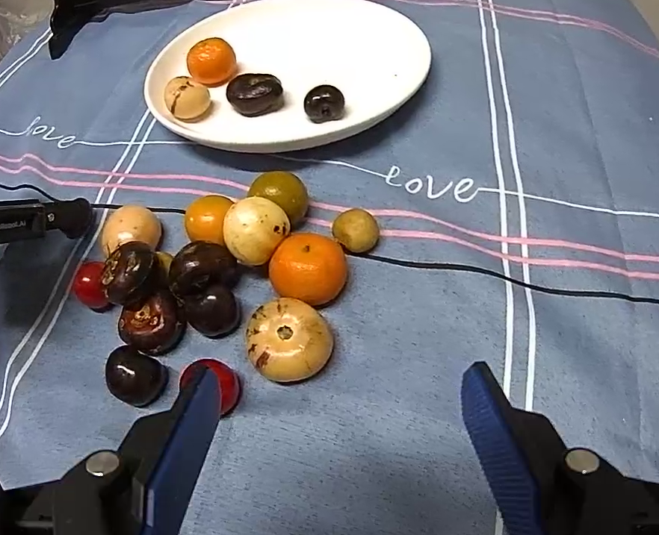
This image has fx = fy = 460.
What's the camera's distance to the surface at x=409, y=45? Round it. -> 38 cm
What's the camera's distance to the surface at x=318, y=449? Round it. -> 22 cm
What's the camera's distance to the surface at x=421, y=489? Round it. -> 21 cm
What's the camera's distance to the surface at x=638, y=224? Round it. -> 27 cm
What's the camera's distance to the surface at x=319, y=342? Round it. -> 23 cm
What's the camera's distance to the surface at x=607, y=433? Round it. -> 20 cm
